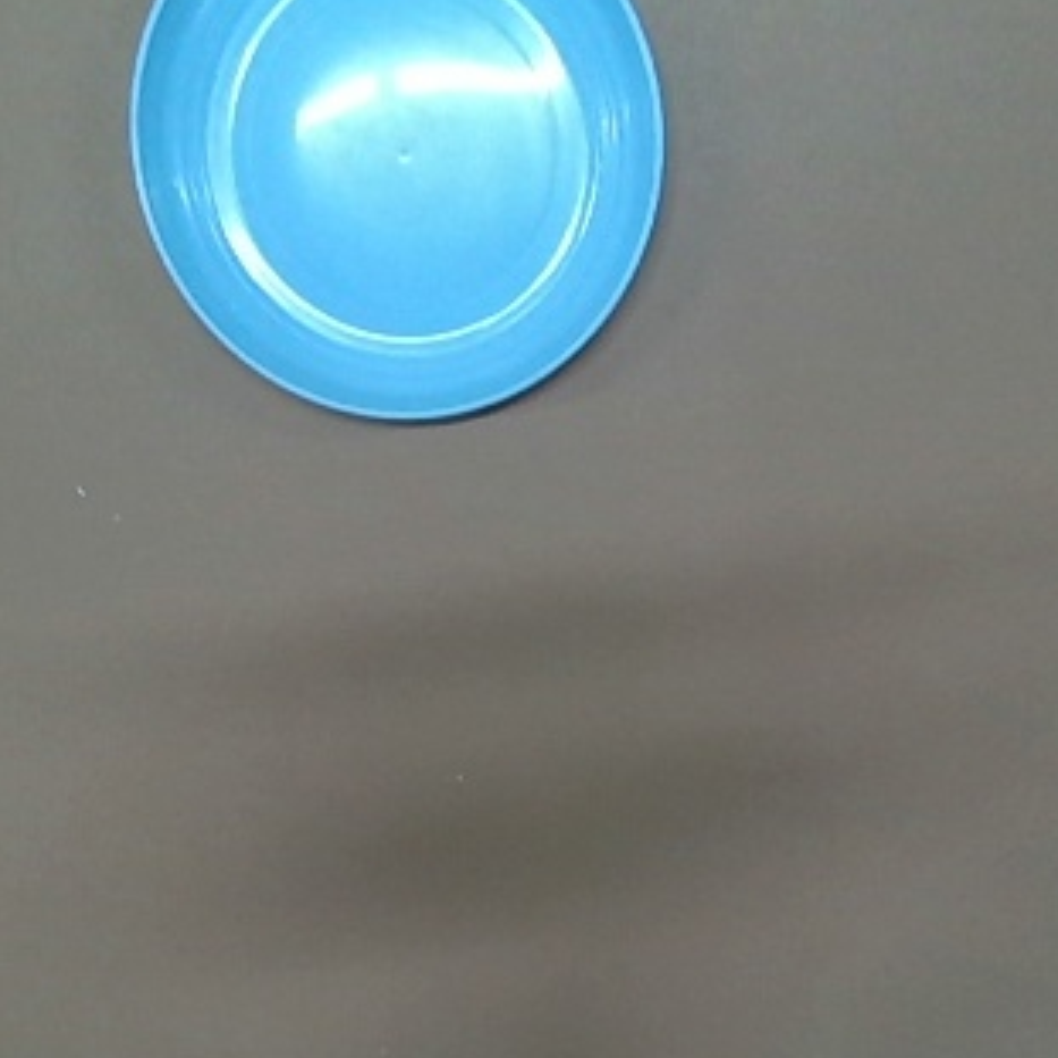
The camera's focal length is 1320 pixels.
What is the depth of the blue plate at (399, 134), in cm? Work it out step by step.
Real size ≈ 19.6 cm
Edge pixels: (134, 153), (661, 153)
Size in the image = 661 − 134 = 527 px
Distance = focal length × real size / size in the image = 1320 × 19.6 / 527 = 49.1 cm
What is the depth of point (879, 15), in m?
0.495
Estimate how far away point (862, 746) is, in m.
0.586
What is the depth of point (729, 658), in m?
0.572
